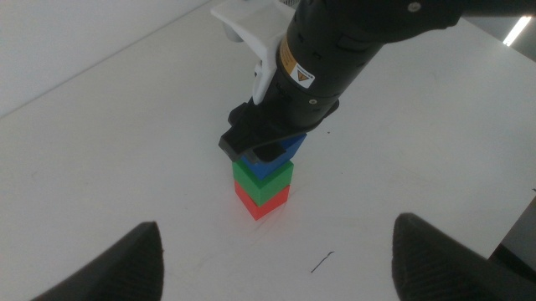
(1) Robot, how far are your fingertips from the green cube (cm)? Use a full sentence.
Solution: The gap from the gripper tips to the green cube is around 28.7 cm.
